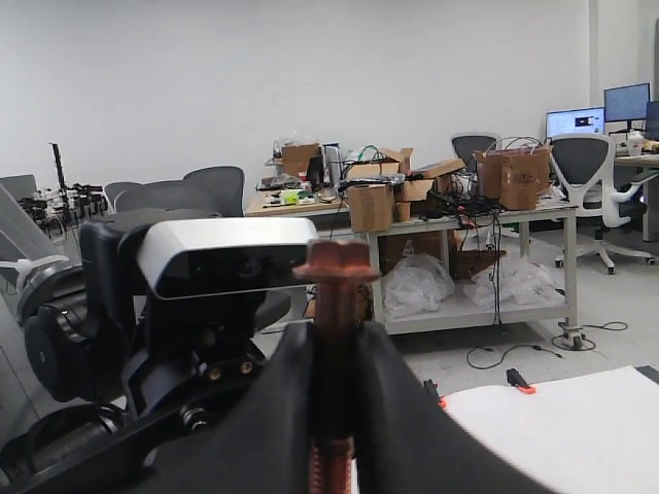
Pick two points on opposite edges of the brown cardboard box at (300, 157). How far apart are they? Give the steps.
Actual size ≈ 19.1 cm
Edge pixels: (299, 146), (302, 172)
Size in the image = √((302 - 299)² + (172 - 146)²) = 26 px
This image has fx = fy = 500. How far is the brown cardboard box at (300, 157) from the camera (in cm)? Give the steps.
Distance = focal length · actual size / size in the image = 500 · 19.1 / 26 = 367.3 cm
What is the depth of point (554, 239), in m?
3.638
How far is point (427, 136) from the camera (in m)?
3.707
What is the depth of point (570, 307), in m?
2.271
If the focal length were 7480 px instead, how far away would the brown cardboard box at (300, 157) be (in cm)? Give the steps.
Distance = focal length · actual size / size in the image = 7480 · 19.1 / 26 = 5494.9 cm
